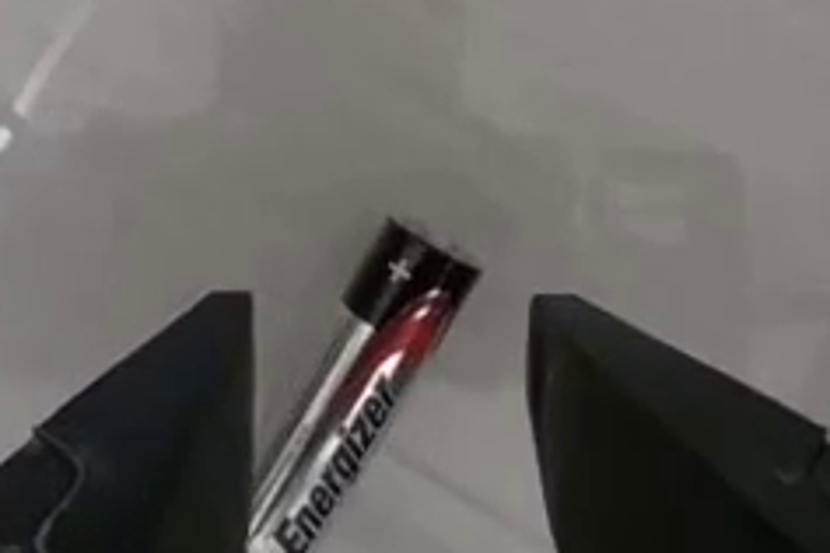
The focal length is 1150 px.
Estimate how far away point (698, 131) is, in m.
0.15
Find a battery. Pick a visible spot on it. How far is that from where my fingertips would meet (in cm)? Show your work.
Where the fingertips would meet: pixel (394, 332), depth: about 10.9 cm
Battery: pixel (411, 281), depth: about 15.1 cm
Ahead = object depth - fingertip depth = 15.1 - 10.9 = 4.2 cm
Right of the fingertips: about 0.6 cm
Down from the fingertips: about 0.0 cm
Total distance = sqrt(ahead^2 + right^2 + down^2) = sqrt(4.2^2 + 0.6^2 + 0.0^2) = 4.2 cm
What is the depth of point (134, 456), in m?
0.07
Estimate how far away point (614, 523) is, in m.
0.09
